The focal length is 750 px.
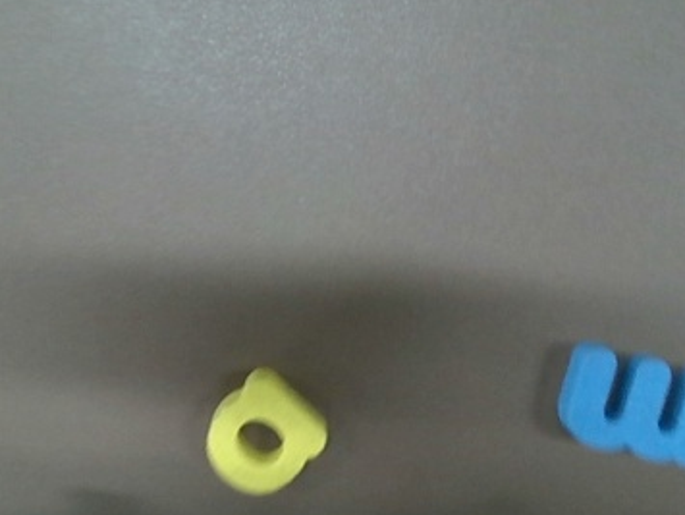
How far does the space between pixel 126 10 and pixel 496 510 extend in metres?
0.150

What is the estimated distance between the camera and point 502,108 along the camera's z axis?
6.98 inches

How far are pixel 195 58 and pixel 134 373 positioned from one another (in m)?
0.076

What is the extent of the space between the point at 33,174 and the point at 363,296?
0.272ft

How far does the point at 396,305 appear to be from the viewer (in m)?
0.181

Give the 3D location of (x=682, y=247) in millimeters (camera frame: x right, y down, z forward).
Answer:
(82, -2, 184)

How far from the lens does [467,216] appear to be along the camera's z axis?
0.590 ft

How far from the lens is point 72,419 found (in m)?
0.179

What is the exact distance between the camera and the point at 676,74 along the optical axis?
0.588 ft

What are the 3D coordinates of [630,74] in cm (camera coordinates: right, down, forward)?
(6.7, -4.3, 17.8)

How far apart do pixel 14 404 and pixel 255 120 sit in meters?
0.090

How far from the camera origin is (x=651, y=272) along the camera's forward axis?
18.5 centimetres

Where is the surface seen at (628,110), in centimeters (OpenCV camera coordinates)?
(6.7, -3.4, 17.9)

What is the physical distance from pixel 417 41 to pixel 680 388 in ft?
0.346

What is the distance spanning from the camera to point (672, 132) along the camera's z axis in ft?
0.593

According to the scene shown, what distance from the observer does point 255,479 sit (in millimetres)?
179

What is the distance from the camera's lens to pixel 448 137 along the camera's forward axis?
17.7cm

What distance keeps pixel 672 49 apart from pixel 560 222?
4.7 cm
